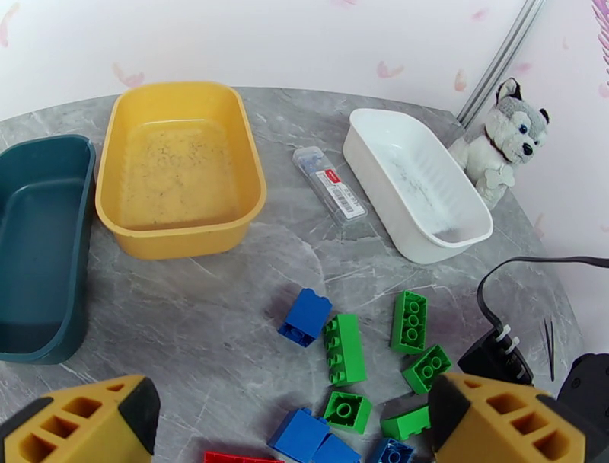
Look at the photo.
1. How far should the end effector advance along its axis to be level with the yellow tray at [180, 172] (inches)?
11.8
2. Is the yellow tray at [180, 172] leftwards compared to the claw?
yes
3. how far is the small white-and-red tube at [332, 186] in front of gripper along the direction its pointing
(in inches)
12.6
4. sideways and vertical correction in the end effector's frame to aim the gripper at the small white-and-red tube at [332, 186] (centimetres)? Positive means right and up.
(+4.4, -3.9)
